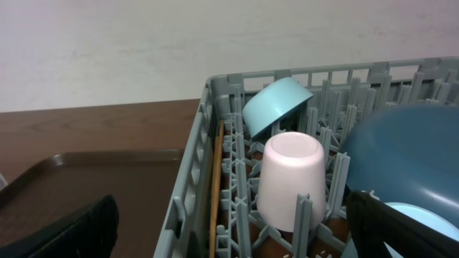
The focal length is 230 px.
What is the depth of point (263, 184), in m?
0.240
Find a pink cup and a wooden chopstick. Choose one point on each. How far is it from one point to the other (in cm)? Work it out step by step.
Pink cup: pixel (290, 179), depth: about 21.4 cm
Wooden chopstick: pixel (216, 185), depth: about 30.5 cm
Offset in the image plane: about 7.8 cm
Depth offset = 30.5 - 21.4 = 9.1 cm
Straight-line distance = sqrt(offset in the image plane^2 + depth offset^2) = sqrt(7.8^2 + 9.1^2) = 12.0 cm
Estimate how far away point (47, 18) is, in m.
0.550
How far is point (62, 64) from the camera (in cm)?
60.5
